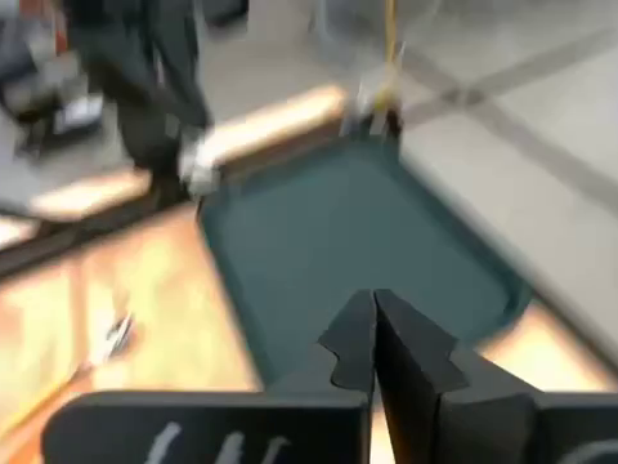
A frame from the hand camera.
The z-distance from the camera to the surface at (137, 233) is 72.8 centimetres.
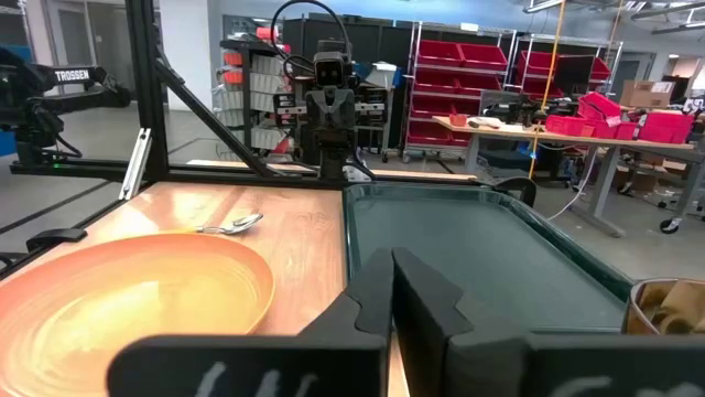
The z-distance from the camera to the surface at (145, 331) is 33.2 centimetres.
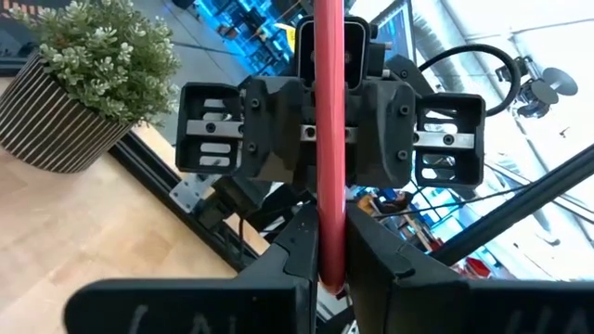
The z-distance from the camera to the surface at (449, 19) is 378.1 centimetres.
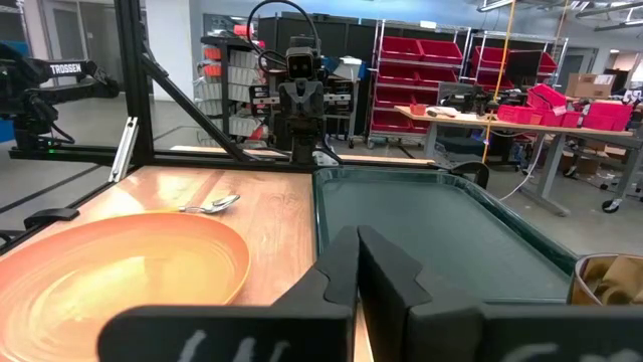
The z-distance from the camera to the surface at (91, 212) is 51.2 centimetres.
